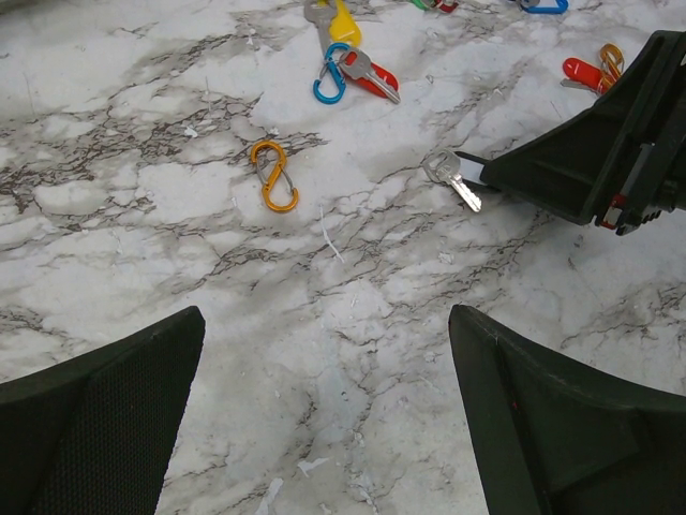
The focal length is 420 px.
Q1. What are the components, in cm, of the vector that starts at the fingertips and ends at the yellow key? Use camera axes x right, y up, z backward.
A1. 0.5, 19.5, -17.0

